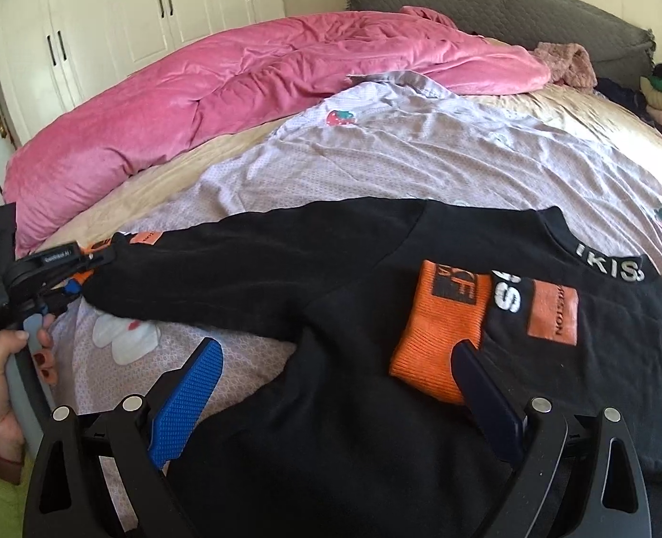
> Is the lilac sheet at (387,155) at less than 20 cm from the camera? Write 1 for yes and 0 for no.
0
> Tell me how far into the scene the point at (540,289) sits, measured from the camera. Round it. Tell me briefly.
It's 16 cm away.
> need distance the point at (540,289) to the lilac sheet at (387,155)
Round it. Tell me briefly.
Close to 24 cm.
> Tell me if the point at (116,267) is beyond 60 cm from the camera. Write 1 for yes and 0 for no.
0
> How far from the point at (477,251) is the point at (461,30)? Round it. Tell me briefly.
Looks like 186 cm.
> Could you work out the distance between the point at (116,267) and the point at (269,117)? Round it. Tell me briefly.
Just about 45 cm.
